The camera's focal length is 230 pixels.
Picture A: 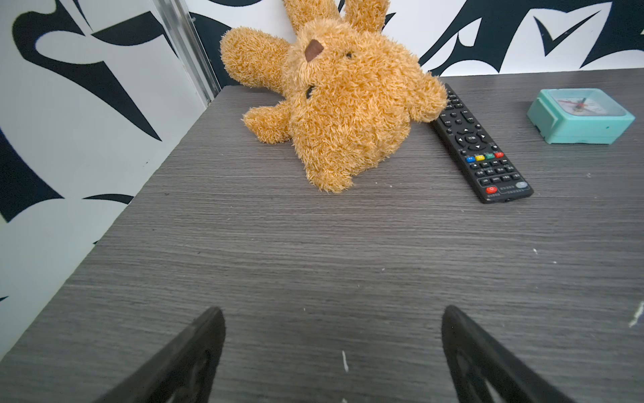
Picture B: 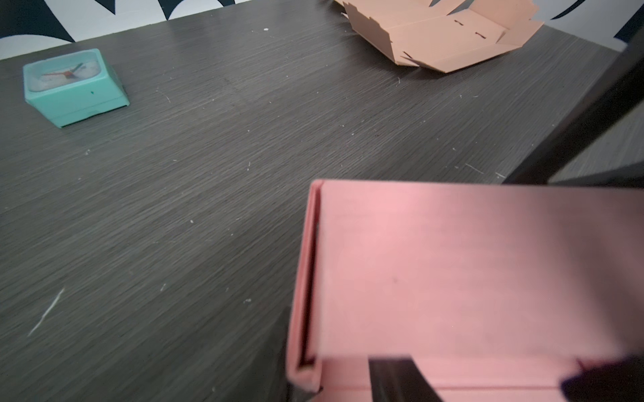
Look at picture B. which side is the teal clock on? left
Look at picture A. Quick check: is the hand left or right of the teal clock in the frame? left
